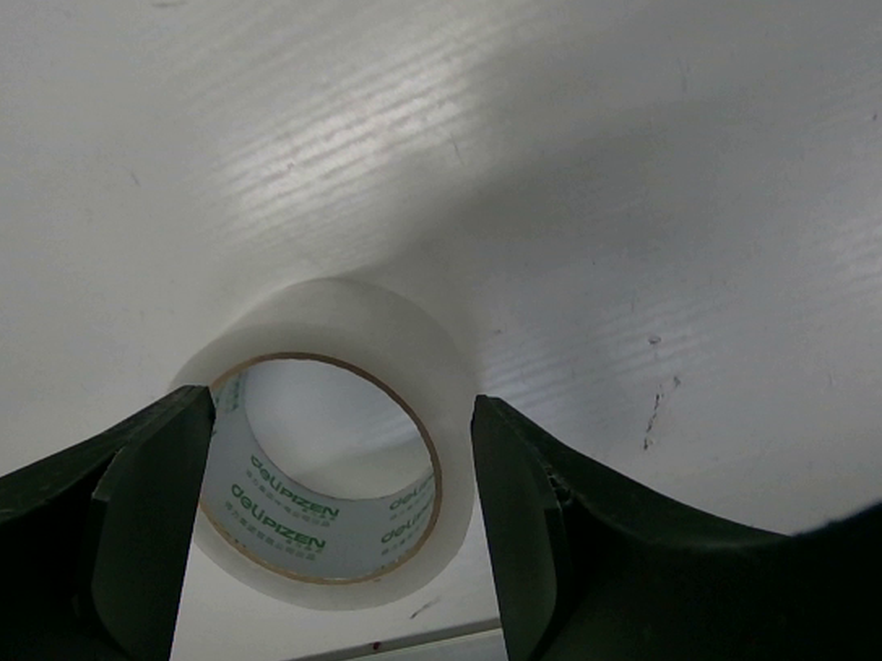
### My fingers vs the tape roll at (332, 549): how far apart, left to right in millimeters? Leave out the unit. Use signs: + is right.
-4

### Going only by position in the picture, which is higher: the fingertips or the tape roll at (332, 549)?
the fingertips

